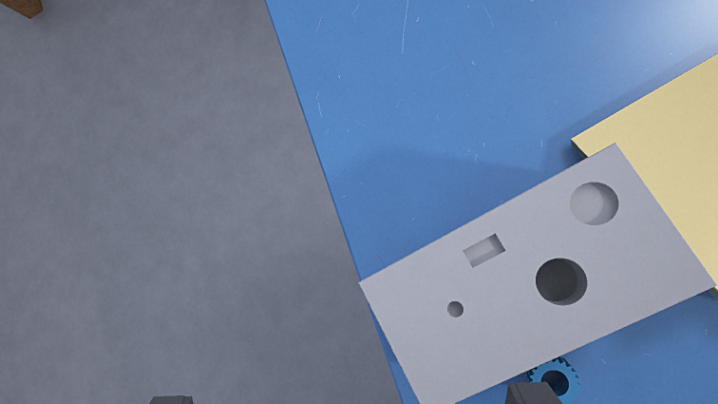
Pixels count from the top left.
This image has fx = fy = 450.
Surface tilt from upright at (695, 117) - 65°
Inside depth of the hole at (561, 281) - 2.1 cm
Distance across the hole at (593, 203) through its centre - 1.8 cm
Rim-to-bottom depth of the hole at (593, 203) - 0.3 cm
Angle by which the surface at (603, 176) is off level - 0°
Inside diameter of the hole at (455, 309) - 0.7 cm
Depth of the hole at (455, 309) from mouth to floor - 0.4 cm
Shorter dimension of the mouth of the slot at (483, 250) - 0.9 cm
